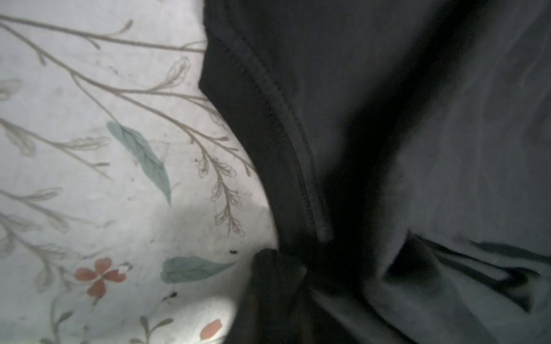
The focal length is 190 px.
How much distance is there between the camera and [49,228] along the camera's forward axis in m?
0.070

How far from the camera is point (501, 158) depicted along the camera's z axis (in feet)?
0.480

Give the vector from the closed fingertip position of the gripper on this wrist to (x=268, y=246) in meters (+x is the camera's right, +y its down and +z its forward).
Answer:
(-0.003, -0.014, 0.007)

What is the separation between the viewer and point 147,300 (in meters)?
0.084

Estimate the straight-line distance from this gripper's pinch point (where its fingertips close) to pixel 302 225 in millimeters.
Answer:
30

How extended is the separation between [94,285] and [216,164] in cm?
6.5

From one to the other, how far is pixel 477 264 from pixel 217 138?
0.687ft

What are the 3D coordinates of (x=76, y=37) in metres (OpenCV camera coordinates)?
(-0.068, -0.043, 0.066)

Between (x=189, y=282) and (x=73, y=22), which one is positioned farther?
(x=189, y=282)

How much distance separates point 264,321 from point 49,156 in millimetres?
92

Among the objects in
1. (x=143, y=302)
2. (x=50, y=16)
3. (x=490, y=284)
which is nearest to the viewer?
(x=50, y=16)

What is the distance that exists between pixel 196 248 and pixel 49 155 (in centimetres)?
6.1

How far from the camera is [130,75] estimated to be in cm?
7.2

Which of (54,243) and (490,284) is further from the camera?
(490,284)

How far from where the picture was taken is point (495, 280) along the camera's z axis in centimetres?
15.6

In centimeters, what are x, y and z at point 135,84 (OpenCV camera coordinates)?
(-5.3, -3.1, 7.3)

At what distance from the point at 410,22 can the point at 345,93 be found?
0.041m

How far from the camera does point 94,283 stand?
0.077m

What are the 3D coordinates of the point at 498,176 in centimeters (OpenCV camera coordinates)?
(17.3, 0.3, 14.9)

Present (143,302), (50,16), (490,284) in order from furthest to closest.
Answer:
(490,284) → (143,302) → (50,16)

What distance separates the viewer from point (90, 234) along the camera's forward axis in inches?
2.92

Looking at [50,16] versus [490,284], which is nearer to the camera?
[50,16]

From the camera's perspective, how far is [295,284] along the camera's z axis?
0.269ft

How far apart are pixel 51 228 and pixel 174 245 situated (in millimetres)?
41

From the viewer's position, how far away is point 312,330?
0.060 meters

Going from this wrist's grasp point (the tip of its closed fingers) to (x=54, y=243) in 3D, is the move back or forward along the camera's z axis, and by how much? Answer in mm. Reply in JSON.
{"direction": "back", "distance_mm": 23}

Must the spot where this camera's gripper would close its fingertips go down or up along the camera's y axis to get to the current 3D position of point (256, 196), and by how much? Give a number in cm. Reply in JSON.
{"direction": "up", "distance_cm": 4.0}
